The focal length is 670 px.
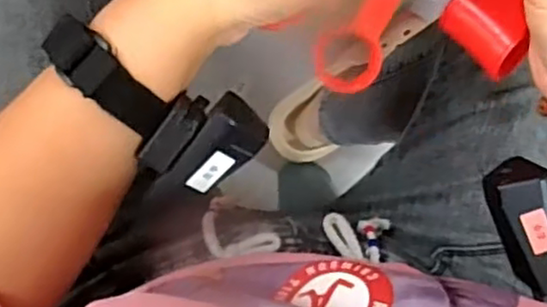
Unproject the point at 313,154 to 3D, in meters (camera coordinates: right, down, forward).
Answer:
(0.055, 0.001, 0.880)

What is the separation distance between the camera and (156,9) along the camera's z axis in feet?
1.035

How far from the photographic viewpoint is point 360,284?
0.957ft

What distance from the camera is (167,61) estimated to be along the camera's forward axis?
31.8cm

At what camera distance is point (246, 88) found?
931 millimetres

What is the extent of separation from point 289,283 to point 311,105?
573 millimetres

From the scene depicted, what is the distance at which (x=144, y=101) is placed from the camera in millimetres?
322

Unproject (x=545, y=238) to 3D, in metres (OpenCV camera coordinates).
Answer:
(0.140, 0.044, 0.331)

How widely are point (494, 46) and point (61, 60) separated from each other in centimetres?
23.1

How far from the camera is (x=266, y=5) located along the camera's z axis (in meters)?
0.322

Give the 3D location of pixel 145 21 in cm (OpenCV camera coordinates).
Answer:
(-5.8, -6.2, 31.4)

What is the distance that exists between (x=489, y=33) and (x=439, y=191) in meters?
0.161

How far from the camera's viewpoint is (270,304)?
0.803 feet

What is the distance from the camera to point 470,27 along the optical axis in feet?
1.243

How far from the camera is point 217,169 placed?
335mm
